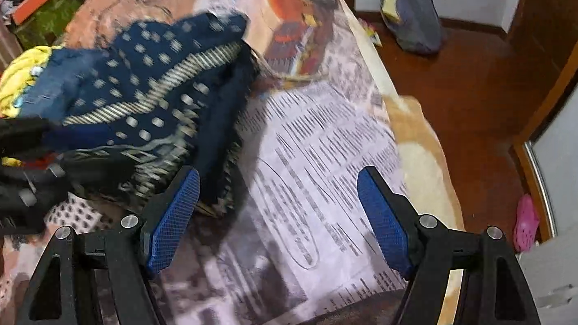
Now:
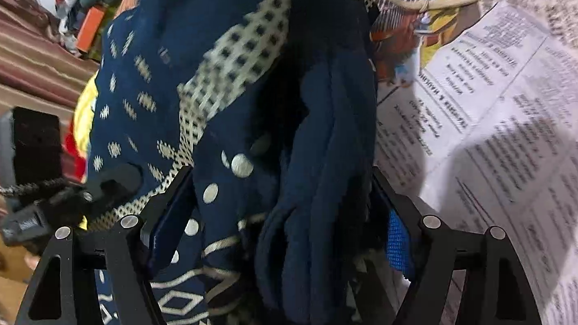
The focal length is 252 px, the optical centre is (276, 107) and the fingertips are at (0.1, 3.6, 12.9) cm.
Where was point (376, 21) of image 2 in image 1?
[257, 76]
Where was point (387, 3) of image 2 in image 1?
[265, 71]
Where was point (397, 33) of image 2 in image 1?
[265, 84]
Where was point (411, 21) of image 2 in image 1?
[274, 82]
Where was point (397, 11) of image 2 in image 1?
[269, 76]
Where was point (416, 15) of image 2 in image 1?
[277, 79]
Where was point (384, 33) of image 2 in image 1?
[259, 82]
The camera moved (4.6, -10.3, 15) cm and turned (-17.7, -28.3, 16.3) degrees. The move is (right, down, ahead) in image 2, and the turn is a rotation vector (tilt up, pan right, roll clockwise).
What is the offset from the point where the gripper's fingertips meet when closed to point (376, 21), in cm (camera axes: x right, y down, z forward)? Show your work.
In image 1: (257, 76)
Lens distortion: too large to triangulate
Depth by eye ≈ 16.0 cm
Right of the camera ≈ 7.0 cm
Down from the camera ≈ -6.0 cm
Offset = (right, down, depth) - fingertips = (7.0, -6.0, 16.0) - (0.1, 3.6, 12.9) = (6.9, -9.6, 3.1) cm
Between the fingers? no
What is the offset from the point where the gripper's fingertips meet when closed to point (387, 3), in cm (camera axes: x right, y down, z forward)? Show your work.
In image 1: (265, 71)
Lens distortion: too large to triangulate
Depth by eye ≈ 16.4 cm
Right of the camera ≈ 8.3 cm
Down from the camera ≈ -7.7 cm
Offset = (right, down, depth) - fingertips = (8.3, -7.7, 16.4) - (0.1, 3.6, 12.9) = (8.2, -11.3, 3.5) cm
Between the fingers? no
